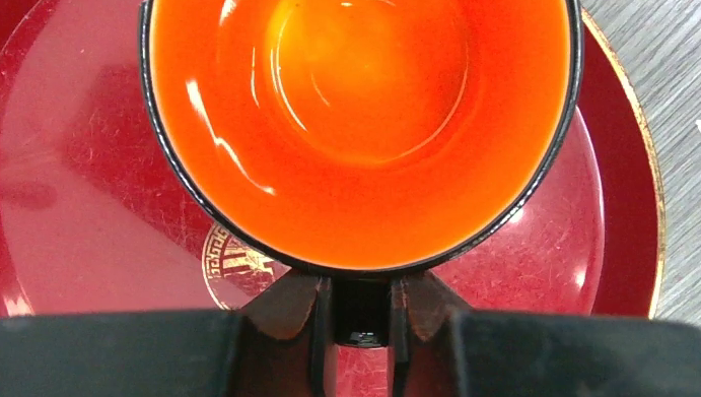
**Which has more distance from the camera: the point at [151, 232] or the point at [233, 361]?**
The point at [151, 232]

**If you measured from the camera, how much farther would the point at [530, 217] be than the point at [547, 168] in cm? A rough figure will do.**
About 9 centimeters

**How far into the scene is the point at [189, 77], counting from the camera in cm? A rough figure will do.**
About 10 centimeters

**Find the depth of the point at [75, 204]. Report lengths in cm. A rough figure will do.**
About 19 centimeters

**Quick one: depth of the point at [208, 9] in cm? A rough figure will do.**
About 10 centimeters

